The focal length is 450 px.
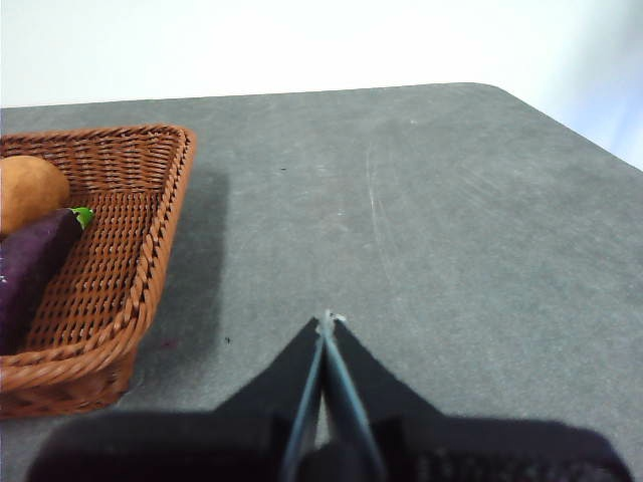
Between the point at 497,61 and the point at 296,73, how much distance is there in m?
0.316

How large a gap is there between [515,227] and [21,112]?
65.9 centimetres

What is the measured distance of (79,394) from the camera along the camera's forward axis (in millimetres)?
223

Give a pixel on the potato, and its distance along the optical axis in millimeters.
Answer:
(27, 190), 325 millimeters

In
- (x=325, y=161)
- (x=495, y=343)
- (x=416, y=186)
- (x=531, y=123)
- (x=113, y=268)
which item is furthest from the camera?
(x=531, y=123)

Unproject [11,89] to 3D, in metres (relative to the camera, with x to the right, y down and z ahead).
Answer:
(-0.444, -0.210, 0.632)

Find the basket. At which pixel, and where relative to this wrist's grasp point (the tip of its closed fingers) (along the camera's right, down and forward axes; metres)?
[131,302], offset (-0.094, 0.004, 0.081)

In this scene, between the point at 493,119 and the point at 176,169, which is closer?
the point at 176,169

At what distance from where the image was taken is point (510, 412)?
0.242 metres

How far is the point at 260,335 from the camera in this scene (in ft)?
0.938

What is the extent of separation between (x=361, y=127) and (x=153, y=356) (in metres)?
0.415

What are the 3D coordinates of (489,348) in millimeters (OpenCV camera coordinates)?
(98, 67, 278)

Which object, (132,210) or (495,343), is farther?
(132,210)

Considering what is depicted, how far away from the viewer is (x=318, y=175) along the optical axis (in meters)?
0.473

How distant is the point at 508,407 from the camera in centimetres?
24.5

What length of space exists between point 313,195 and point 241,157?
122 mm

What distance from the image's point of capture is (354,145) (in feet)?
1.766

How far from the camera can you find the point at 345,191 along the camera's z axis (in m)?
0.444

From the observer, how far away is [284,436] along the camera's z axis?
0.067 metres
